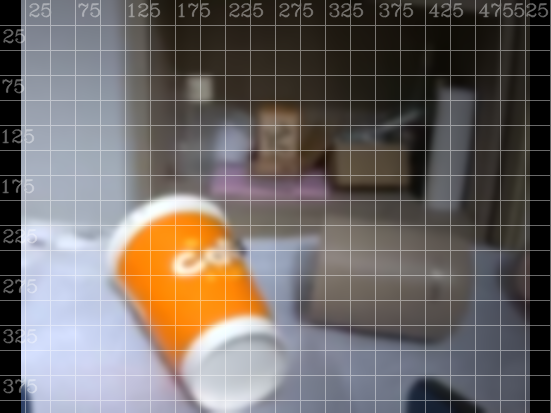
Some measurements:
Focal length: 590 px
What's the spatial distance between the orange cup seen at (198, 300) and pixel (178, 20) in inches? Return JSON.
{"result_in": 27.1}
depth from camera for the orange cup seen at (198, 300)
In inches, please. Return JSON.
{"result_in": 12.4}
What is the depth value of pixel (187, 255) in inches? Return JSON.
{"result_in": 13.5}
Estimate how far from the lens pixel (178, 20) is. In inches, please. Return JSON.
{"result_in": 35.3}
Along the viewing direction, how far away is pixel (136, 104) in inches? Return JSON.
{"result_in": 29.3}
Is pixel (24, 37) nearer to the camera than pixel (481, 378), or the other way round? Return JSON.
{"result": "pixel (481, 378)"}
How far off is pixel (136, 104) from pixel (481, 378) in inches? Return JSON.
{"result_in": 22.0}
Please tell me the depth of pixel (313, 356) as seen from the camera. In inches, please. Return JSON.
{"result_in": 14.3}
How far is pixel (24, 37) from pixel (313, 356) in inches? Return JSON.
{"result_in": 37.3}
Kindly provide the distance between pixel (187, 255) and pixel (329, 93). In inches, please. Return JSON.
{"result_in": 28.1}
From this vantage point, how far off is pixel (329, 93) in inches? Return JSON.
{"result_in": 39.5}
